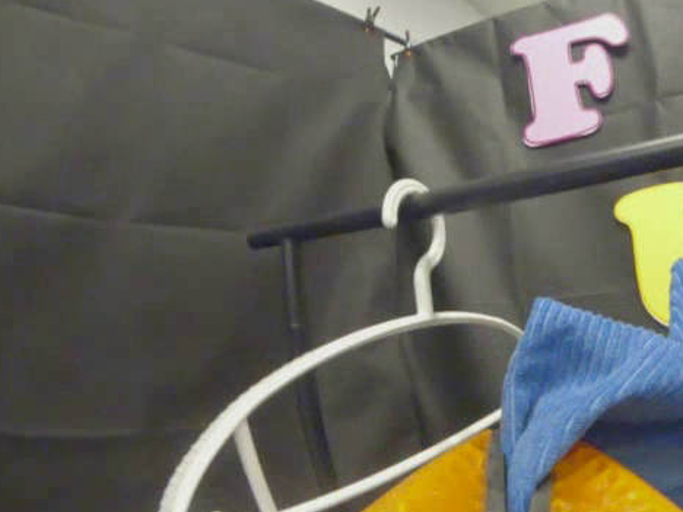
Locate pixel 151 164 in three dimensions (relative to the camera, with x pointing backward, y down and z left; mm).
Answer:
(-798, -169, 362)

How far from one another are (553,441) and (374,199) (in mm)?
987

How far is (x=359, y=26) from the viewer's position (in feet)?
3.896

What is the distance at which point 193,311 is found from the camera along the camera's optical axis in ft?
2.599

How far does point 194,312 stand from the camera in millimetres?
793

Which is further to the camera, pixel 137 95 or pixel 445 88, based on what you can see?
pixel 445 88

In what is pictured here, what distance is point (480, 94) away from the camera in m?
0.982

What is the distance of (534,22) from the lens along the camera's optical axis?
0.914 metres

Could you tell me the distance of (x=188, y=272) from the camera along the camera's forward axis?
80.2 cm

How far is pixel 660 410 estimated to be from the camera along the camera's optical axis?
10.8 cm

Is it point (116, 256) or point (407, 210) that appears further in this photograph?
point (116, 256)

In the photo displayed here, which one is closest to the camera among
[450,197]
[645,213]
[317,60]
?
[450,197]

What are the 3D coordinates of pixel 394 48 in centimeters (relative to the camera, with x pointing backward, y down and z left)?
(-126.9, -69.9, -12.7)

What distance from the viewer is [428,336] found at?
36.25 inches

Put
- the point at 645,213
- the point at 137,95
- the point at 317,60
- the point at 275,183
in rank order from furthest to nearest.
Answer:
1. the point at 317,60
2. the point at 275,183
3. the point at 137,95
4. the point at 645,213

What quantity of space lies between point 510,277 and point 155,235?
66.6cm

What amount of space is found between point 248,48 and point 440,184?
565 mm

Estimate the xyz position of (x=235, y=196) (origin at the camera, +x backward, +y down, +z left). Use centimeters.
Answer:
(-88.5, -12.2, 20.9)

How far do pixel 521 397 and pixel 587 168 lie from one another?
14.2cm

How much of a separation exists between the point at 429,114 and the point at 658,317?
29.32 inches

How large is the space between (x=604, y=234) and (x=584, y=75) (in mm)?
401

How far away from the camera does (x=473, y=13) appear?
7.385ft

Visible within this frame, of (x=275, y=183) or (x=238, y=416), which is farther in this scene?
(x=275, y=183)
